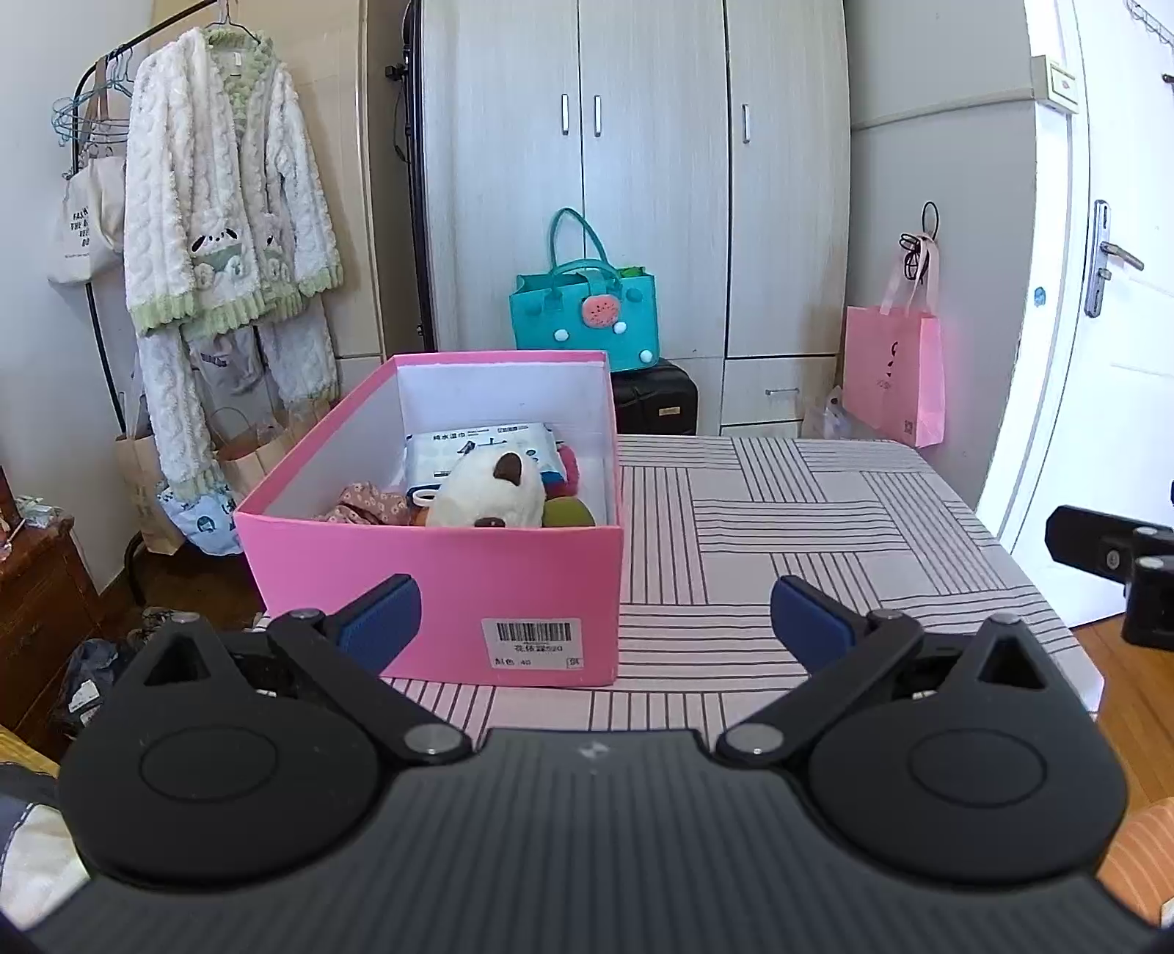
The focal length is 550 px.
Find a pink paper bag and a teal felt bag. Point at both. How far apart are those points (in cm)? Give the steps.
Pink paper bag: at (894, 379), depth ≈ 101.1 cm
Teal felt bag: at (588, 303), depth ≈ 104.1 cm
Offset in the image plane ≈ 65.1 cm
Depth offset = 104.1 − 101.1 = 3.0 cm
Distance = √(offset in the image plane² + depth offset²) = √(65.1² + 3.0²) = 65.2 cm
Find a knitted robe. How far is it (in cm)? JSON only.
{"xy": [230, 236], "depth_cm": 80.2}
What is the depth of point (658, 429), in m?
1.147
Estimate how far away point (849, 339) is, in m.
1.168
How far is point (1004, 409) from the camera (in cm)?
75.8
